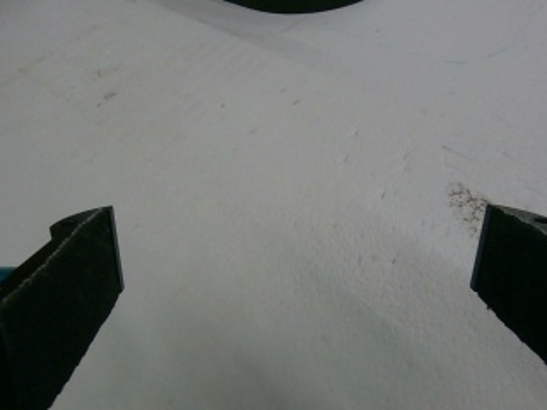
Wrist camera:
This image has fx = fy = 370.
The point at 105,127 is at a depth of 22.5 cm.
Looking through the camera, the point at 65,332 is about 6.9 cm away.
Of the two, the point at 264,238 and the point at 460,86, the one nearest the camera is the point at 264,238.
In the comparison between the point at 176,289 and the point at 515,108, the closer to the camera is the point at 176,289.
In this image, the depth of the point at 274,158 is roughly 19.4 cm.
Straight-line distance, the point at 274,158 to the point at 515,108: 12.8 cm.
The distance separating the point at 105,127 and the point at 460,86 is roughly 21.0 cm.
